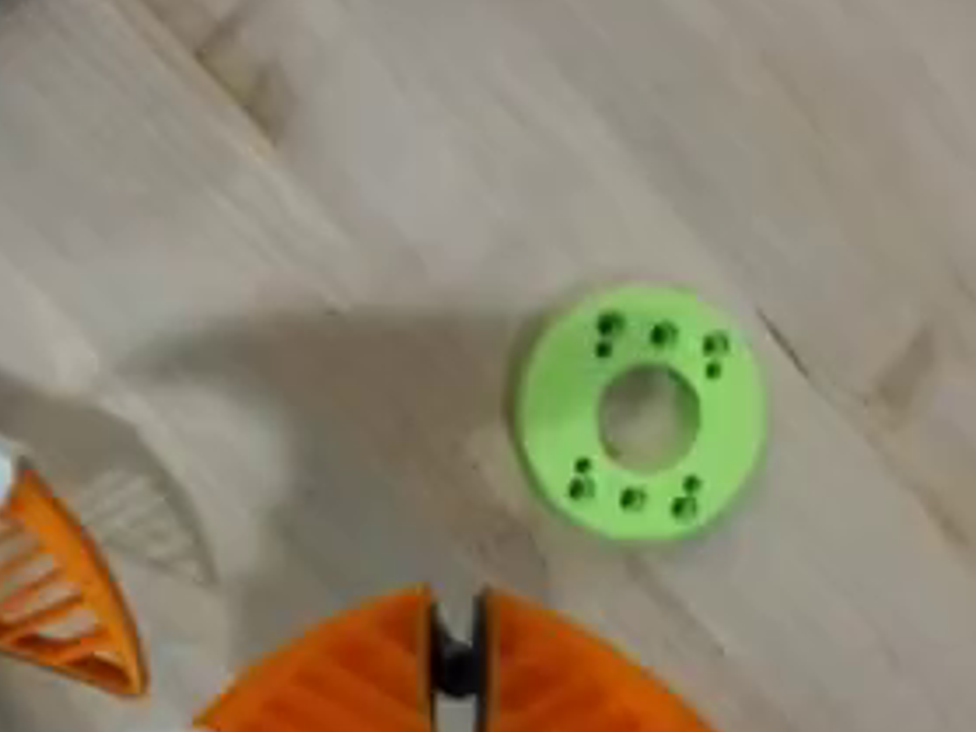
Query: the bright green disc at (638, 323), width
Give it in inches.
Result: Around 3.5 inches across.
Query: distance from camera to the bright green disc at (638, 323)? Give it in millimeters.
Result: Roughly 438 millimeters from the viewpoint.
